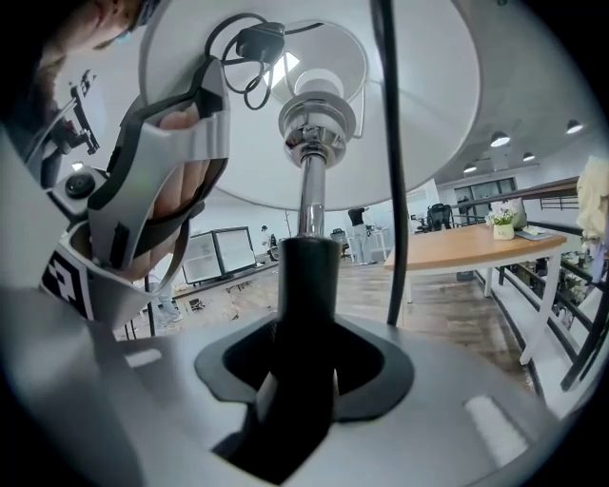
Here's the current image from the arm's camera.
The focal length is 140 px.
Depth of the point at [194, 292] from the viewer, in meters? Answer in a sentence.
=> The point at [194, 292] appears at a camera distance of 1.023m.
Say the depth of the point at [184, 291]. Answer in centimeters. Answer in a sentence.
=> From where the picture was taken, the point at [184, 291] is about 102.9cm away.
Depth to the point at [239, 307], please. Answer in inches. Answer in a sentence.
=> In camera coordinates, the point at [239, 307] has a depth of 90.3in.
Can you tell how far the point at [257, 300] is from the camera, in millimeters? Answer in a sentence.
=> Looking through the camera, the point at [257, 300] is about 2542mm away.
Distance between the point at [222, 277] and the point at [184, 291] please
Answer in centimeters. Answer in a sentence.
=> The point at [222, 277] and the point at [184, 291] sit about 38.2cm from each other.
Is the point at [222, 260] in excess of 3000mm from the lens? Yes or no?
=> no
